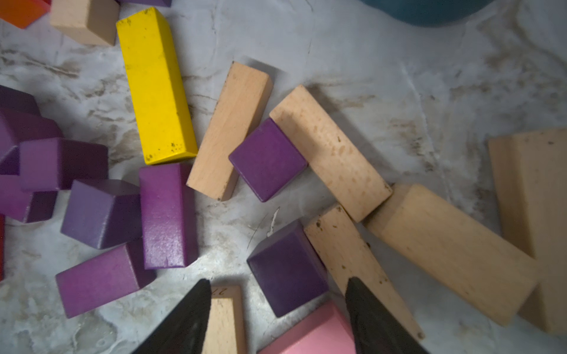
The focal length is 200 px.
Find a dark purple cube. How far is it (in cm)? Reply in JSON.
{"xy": [287, 269], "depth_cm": 9.8}
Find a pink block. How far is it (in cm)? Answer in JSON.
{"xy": [309, 331], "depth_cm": 11.0}
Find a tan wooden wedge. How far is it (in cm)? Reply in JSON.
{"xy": [343, 254], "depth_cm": 10.6}
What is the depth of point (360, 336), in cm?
8.3
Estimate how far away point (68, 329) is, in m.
0.146
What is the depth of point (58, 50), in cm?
15.2
